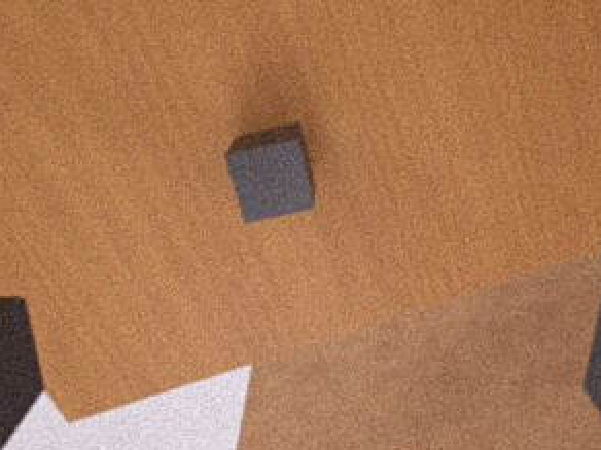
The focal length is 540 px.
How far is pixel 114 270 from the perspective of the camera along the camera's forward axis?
1.579ft

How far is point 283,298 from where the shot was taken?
488 mm

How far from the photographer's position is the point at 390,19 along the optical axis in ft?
1.27

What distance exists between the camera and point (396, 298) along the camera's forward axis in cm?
48.4

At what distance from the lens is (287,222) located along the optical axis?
1.500ft

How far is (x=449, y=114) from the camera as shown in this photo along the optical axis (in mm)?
414

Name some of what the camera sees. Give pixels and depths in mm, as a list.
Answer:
- block (270,173): 384 mm

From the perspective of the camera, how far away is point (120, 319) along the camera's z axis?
0.50 m
